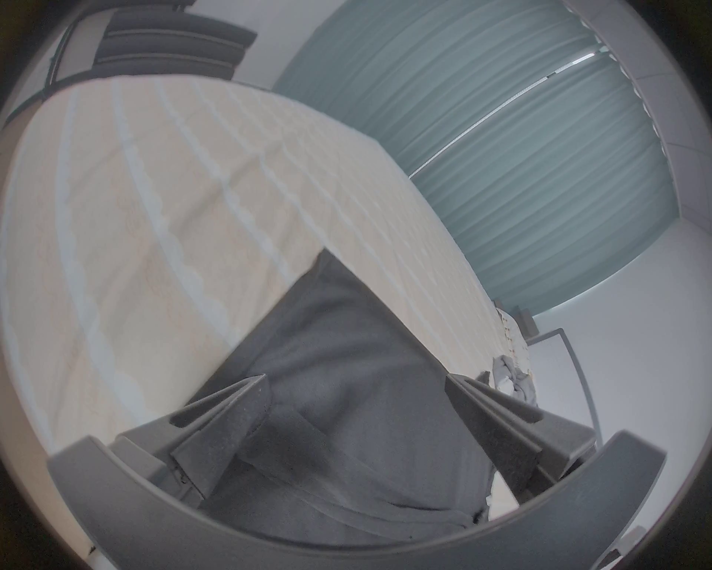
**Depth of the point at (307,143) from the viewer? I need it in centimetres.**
33.9 centimetres

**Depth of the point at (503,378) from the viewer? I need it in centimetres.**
50.0 centimetres

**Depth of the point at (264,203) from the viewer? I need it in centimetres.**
18.8 centimetres

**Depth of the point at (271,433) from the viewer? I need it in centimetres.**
9.9 centimetres

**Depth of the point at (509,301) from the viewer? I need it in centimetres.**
151.6 centimetres

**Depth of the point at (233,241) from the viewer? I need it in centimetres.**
14.5 centimetres

